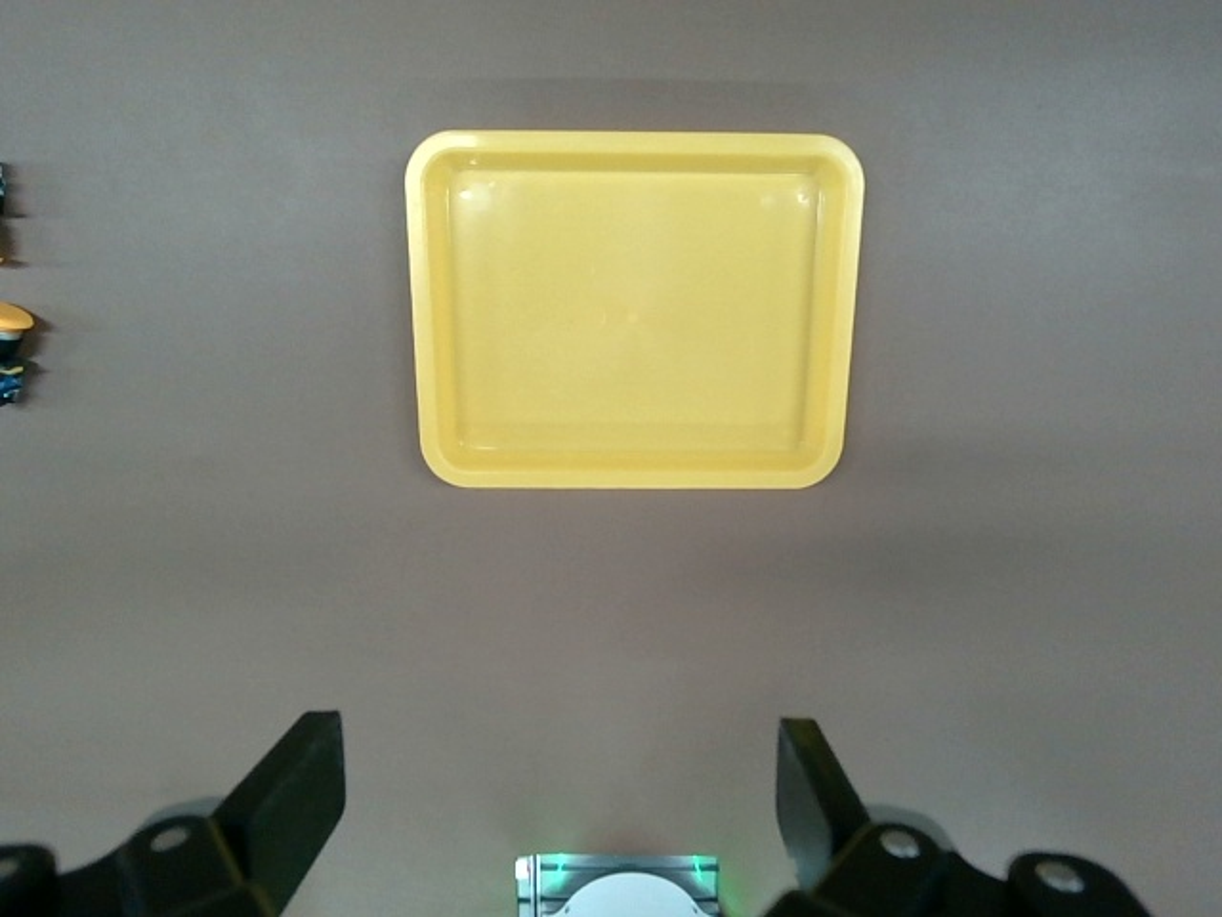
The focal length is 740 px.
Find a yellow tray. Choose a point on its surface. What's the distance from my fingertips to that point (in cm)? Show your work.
Where the fingertips would meet: at (567, 730), depth: about 16.4 cm
Yellow tray: at (629, 306), depth: about 58.2 cm
Ahead = object depth - fingertip depth = 58.2 - 16.4 = 41.8 cm
Right of the fingertips: about 2.1 cm
Down from the fingertips: about -18.2 cm
Total distance = sqrt(ahead^2 + right^2 + down^2) = sqrt(41.8^2 + 2.1^2 + (-18.2)^2) = 45.6 cm
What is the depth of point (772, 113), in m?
0.546
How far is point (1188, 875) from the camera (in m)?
0.720
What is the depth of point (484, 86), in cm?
54.1
